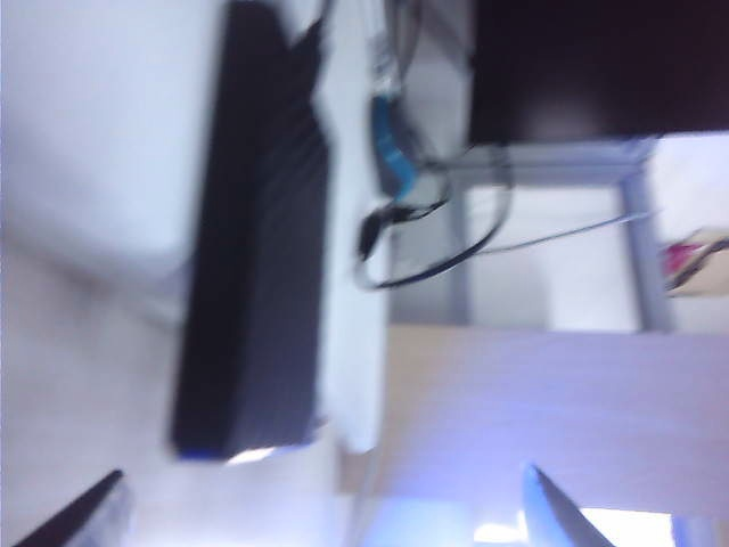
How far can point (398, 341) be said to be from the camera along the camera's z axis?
2.094 feet

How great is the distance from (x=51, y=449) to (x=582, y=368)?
565 mm

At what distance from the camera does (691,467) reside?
553mm

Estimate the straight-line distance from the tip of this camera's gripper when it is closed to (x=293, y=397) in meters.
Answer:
0.05

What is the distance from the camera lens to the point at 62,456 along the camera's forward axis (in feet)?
0.51

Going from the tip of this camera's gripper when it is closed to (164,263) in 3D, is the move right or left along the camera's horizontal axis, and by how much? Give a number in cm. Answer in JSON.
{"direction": "left", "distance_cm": 3.6}

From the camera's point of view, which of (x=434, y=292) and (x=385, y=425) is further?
(x=434, y=292)

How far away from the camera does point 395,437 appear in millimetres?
599

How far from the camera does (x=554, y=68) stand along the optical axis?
514 mm

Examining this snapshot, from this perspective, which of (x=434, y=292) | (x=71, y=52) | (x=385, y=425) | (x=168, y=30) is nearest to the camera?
(x=71, y=52)

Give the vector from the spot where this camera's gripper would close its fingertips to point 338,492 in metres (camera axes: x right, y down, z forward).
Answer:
(-0.030, 0.206, 0.486)

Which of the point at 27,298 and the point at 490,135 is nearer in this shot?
the point at 27,298

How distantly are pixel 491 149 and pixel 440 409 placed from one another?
1.412 ft

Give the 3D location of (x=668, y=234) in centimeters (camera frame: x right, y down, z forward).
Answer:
(63.5, -8.8, 112.4)

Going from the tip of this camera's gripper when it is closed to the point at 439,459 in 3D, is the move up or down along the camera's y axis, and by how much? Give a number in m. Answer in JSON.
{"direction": "down", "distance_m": 0.171}

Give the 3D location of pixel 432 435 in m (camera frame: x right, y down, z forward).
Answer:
(0.067, 0.185, 0.595)

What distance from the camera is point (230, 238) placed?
0.374 feet

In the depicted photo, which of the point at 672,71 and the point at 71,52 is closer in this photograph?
the point at 71,52

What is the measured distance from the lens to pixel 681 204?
101.1 cm

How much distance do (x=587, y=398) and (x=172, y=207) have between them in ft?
1.90

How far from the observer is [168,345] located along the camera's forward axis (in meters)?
0.22

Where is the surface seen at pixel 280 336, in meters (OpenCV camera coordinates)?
(-0.024, 0.016, 0.135)

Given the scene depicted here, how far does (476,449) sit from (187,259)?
0.54m

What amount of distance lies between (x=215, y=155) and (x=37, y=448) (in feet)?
0.33

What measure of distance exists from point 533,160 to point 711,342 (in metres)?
0.36

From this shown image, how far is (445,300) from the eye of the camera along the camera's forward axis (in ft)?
2.55

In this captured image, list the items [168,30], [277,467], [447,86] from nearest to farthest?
[168,30] → [277,467] → [447,86]
